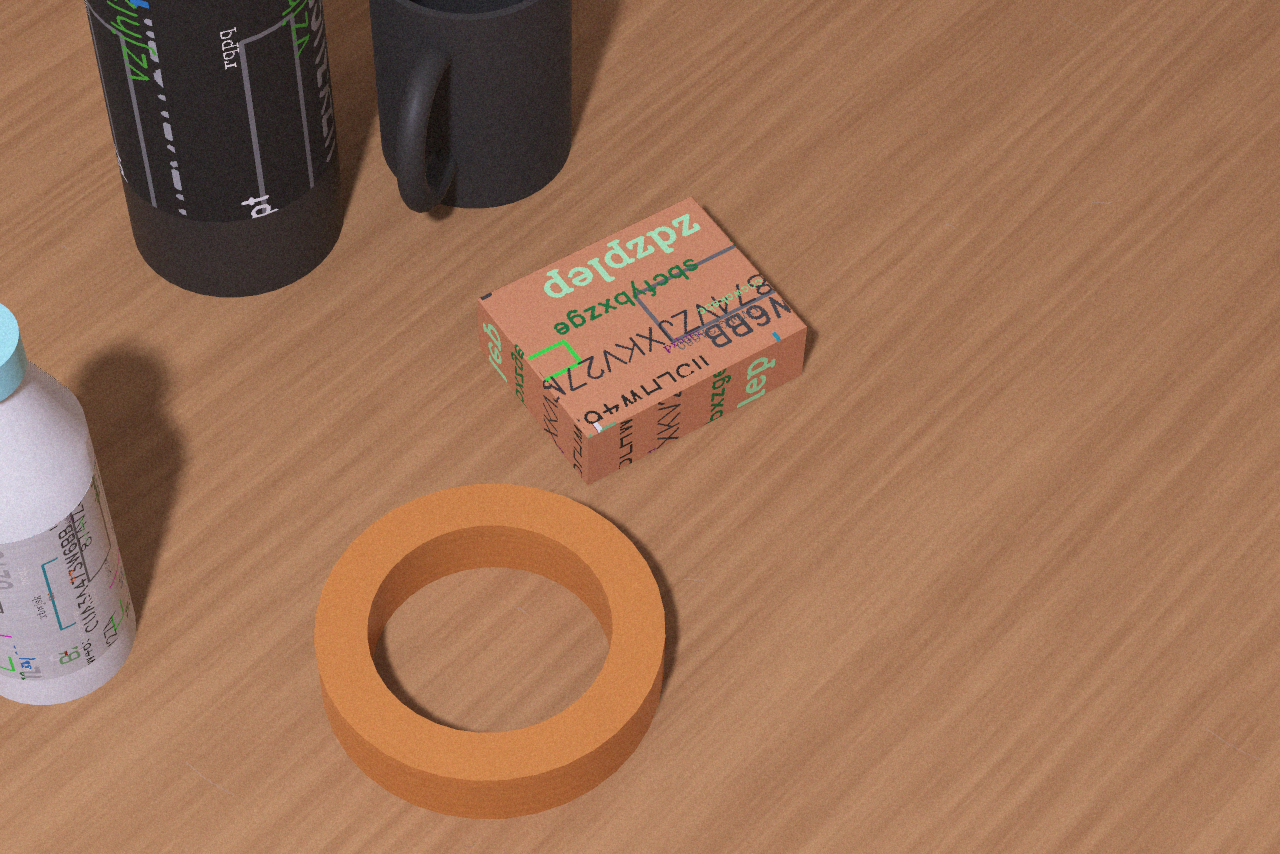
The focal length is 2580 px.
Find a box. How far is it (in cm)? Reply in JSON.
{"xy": [640, 338], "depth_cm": 86.4}
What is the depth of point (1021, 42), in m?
0.992
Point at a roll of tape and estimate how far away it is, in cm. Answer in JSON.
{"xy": [506, 758], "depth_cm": 77.2}
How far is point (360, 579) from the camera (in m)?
0.809
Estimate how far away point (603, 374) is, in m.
0.855
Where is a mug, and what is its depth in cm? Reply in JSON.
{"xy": [473, 97], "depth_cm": 88.9}
